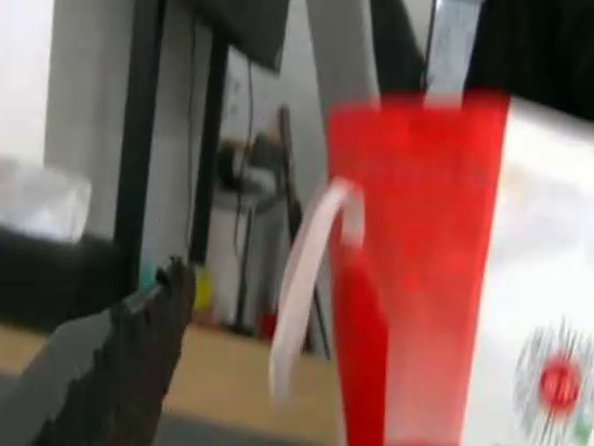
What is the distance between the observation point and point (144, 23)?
0.972m

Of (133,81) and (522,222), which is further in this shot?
(133,81)

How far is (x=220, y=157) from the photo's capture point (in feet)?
7.502

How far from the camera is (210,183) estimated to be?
1.563m

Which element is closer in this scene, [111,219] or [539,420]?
[539,420]

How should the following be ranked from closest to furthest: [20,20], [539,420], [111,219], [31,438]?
[31,438]
[539,420]
[20,20]
[111,219]

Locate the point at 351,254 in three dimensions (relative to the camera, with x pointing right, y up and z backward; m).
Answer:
(0.034, -0.015, -0.324)

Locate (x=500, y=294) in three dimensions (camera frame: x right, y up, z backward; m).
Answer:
(0.102, -0.027, -0.253)

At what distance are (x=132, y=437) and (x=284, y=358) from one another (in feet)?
0.794

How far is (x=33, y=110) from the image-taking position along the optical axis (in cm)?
90.8

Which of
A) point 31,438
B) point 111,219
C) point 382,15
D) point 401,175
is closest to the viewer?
point 31,438

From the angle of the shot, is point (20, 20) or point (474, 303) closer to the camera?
point (474, 303)

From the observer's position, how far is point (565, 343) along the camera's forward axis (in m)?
0.248

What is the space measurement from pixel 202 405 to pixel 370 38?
3.779 feet

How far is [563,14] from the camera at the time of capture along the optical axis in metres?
0.849

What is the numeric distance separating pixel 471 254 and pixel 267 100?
2663mm

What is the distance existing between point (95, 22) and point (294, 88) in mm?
2071

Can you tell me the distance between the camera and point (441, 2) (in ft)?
8.562

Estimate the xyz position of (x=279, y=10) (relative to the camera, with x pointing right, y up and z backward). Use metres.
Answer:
(-0.045, 0.458, -1.584)

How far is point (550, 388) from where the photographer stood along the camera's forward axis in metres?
0.248

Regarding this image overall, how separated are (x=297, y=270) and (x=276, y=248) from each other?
9.098 ft

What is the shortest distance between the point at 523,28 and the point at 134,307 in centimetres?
94.2

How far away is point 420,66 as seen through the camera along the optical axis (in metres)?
1.954
